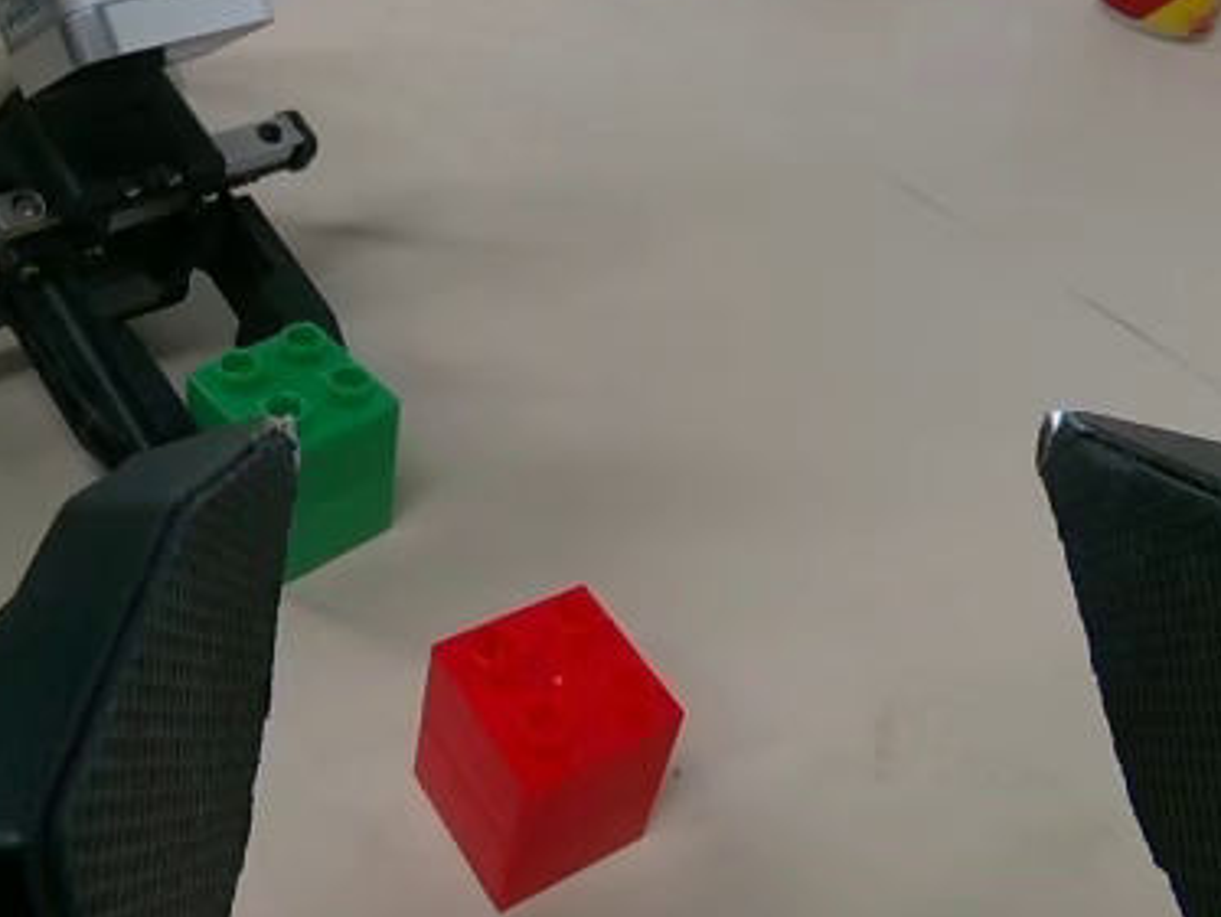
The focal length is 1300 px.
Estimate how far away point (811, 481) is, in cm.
30.4
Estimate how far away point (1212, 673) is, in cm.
7.9
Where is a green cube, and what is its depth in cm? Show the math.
Position in the image: (295, 376)
Opposite edges: (256, 343), (370, 537)
Apparent span = sqrt((370 - 256)**2 + (537 - 343)**2) = 225 px
Physical span ~ 4.6 cm
Depth = focal length * physical span / apparent span = 1300 * 4.6 / 225 = 26.6 cm
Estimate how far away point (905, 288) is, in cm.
37.8
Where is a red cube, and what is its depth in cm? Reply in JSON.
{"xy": [550, 726], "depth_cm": 19.6}
